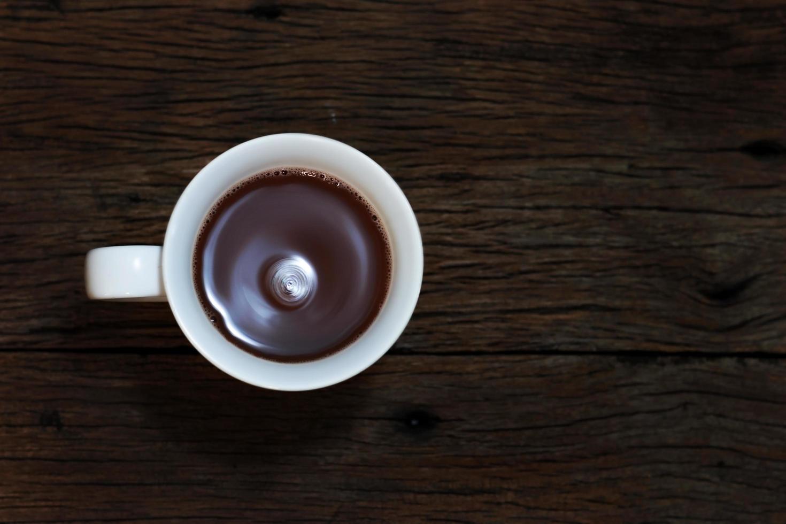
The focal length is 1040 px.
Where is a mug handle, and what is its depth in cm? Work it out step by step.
Location: (125, 274)
Edges: (85, 271), (162, 276)
Span in pixels = sqrt((162 - 85)**2 + (276 - 271)**2) = 77 px
Physical span ~ 2.5 cm
Distance from the camera = focal length * physical span / span in pixels = 1040 * 2.5 / 77 = 33.8 cm
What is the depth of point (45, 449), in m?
0.389
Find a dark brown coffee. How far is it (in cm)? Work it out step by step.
Location: (292, 264)
Edges: (195, 269), (390, 260)
Span in pixels = sqrt((390 - 195)**2 + (269 - 260)**2) = 195 px
Physical span ~ 7.0 cm
Distance from the camera = focal length * physical span / span in pixels = 1040 * 7.0 / 195 = 37.3 cm
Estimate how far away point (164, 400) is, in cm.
38.9
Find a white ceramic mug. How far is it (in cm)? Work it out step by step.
Location: (179, 260)
Edges: (85, 276), (422, 246)
Span in pixels = sqrt((422 - 85)**2 + (276 - 246)**2) = 338 px
Physical span ~ 11.2 cm
Distance from the camera = focal length * physical span / span in pixels = 1040 * 11.2 / 338 = 34.5 cm
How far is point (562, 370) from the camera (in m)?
0.396
